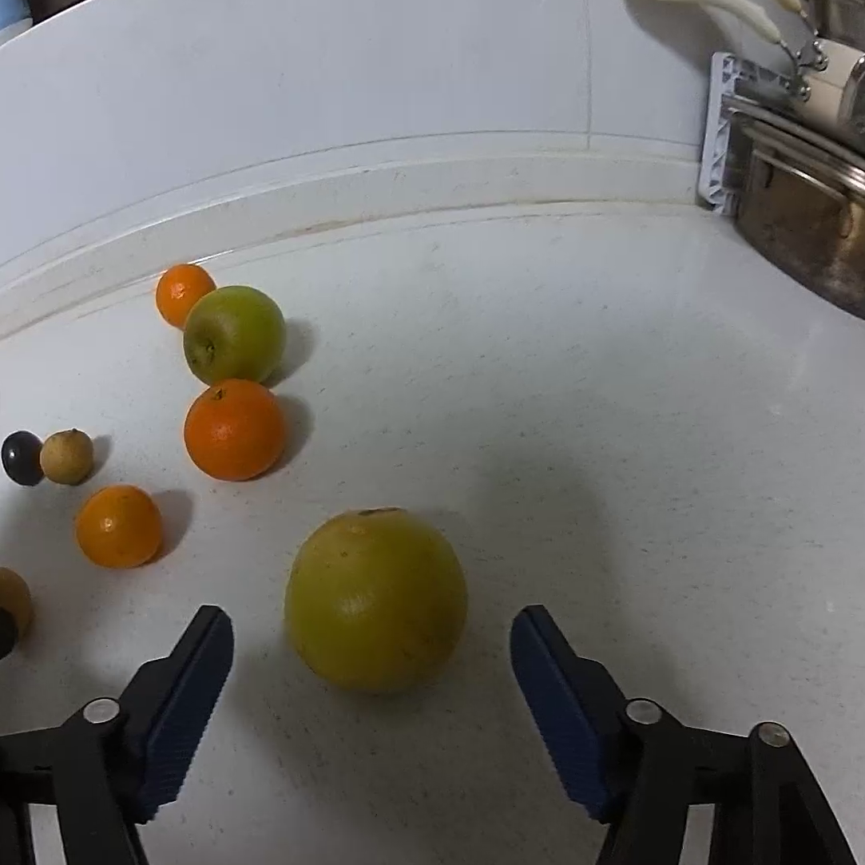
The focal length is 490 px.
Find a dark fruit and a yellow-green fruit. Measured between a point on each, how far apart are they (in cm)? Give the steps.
Dark fruit: pixel (20, 453), depth ≈ 19.8 cm
Yellow-green fruit: pixel (374, 597), depth ≈ 10.7 cm
Offset in the image plane ≈ 17.8 cm
Depth offset = 19.8 - 10.7 = 9.1 cm
Straight-line distance = sqrt(offset in the image plane^2 + depth offset^2) = sqrt(17.8^2 + 9.1^2) = 20.0 cm
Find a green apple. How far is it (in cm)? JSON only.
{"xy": [233, 334], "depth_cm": 19.7}
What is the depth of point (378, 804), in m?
0.112
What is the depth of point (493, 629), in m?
0.141
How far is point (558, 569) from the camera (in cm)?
15.1
